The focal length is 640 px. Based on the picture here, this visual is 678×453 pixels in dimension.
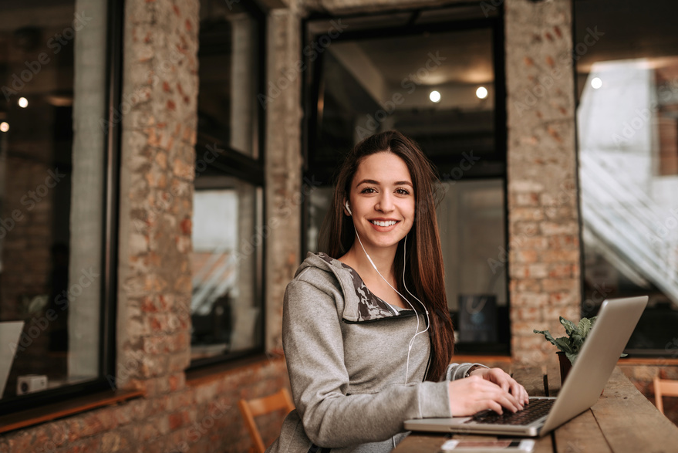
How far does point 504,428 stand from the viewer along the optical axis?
4.13ft

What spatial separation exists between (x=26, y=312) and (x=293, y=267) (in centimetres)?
221

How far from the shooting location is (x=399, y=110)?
5.43 m

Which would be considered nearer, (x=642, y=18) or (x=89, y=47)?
(x=89, y=47)

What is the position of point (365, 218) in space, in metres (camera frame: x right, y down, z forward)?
(0.08, -0.02, 1.85)

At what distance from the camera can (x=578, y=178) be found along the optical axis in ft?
16.0

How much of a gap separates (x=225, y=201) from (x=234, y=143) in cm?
47

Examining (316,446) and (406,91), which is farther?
(406,91)

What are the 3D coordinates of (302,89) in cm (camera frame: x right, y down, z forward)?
(-31, -119, 550)

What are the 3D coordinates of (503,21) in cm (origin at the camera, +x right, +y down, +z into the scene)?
(132, -164, 507)

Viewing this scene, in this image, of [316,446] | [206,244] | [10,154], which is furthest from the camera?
[10,154]

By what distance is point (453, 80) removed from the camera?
5302mm

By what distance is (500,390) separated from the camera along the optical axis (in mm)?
1430

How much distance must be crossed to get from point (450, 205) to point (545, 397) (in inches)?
142

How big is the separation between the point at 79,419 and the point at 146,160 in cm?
131

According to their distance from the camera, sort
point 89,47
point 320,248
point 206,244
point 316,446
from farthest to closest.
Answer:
point 206,244, point 89,47, point 320,248, point 316,446

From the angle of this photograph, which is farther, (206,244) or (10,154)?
(10,154)

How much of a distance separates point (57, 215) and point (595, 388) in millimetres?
3354

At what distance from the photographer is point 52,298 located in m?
3.35

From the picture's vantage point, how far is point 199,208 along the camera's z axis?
4.25 meters

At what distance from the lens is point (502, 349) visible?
496 centimetres

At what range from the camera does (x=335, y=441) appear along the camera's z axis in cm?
145

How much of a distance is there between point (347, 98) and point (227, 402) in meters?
2.76
